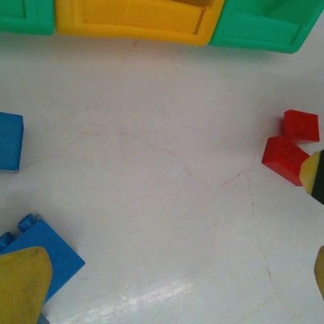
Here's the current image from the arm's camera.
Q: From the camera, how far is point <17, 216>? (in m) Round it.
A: About 0.18 meters from the camera.
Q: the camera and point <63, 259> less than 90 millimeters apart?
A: no
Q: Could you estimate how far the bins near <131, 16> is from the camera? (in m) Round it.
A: 0.18 meters, roughly.
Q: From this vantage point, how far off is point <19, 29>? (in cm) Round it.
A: Around 16 centimeters.
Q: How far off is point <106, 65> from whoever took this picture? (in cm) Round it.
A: Point <106, 65> sits about 21 centimeters away.
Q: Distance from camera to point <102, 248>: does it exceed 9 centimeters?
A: yes
